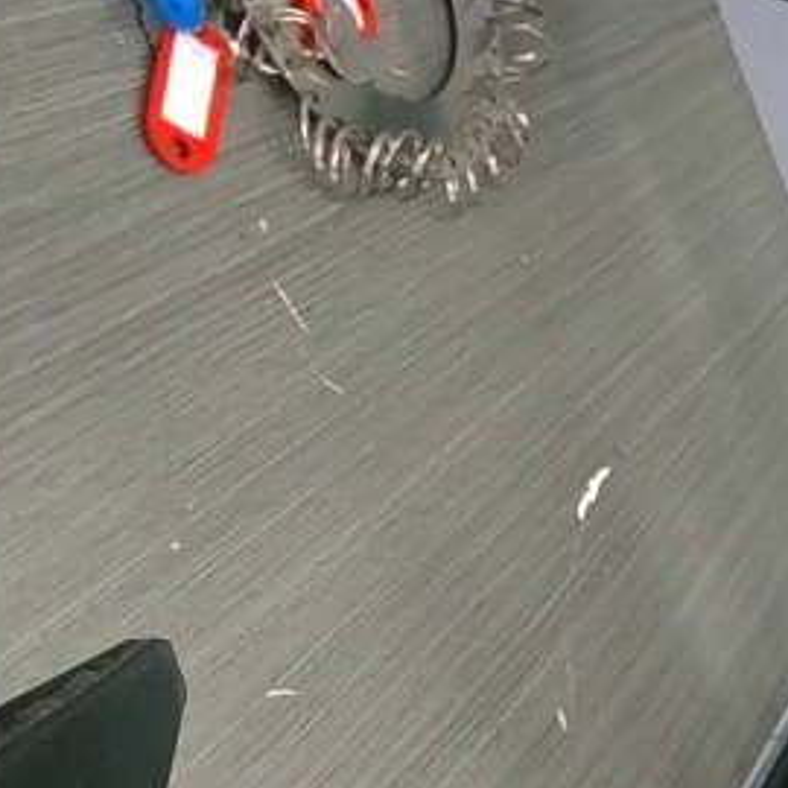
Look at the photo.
The breadth of the red tag at pixel x=191, y=80 is about 0.021 m.
